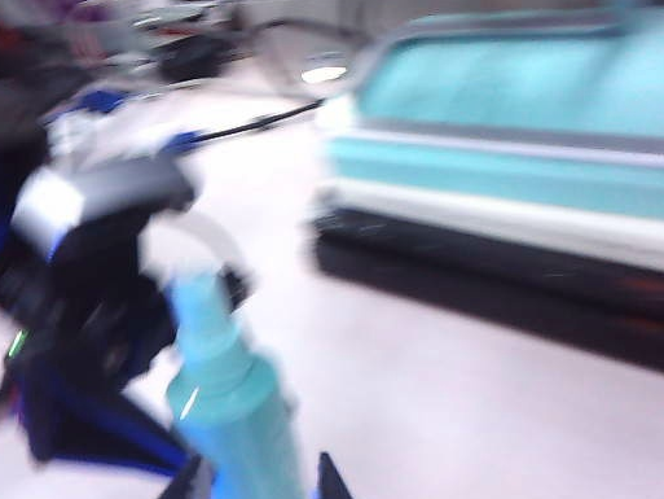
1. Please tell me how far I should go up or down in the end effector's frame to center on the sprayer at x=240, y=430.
0.100 m down
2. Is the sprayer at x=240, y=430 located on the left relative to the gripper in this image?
Yes
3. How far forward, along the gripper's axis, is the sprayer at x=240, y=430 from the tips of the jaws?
~0.090 m
